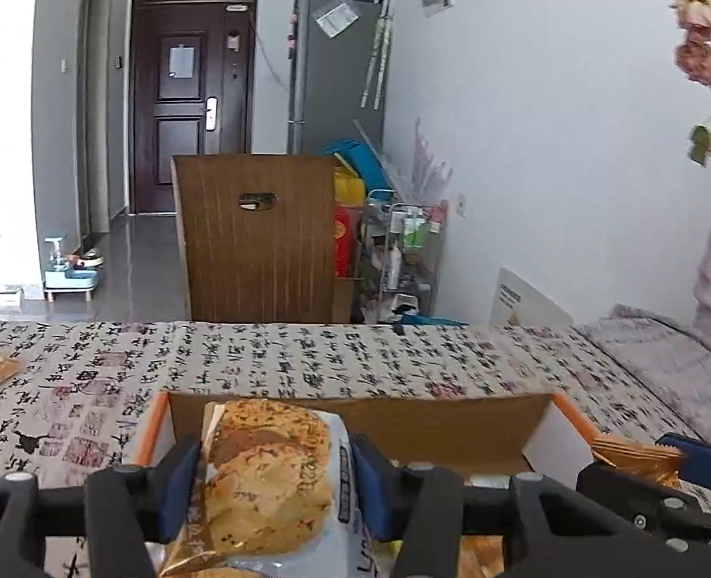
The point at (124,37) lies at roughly 3.75 m from the camera.
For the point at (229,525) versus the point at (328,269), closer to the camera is the point at (229,525).
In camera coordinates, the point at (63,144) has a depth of 2.64 m.
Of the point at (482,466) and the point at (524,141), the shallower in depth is the point at (482,466).
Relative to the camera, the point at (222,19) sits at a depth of 4.01 m.
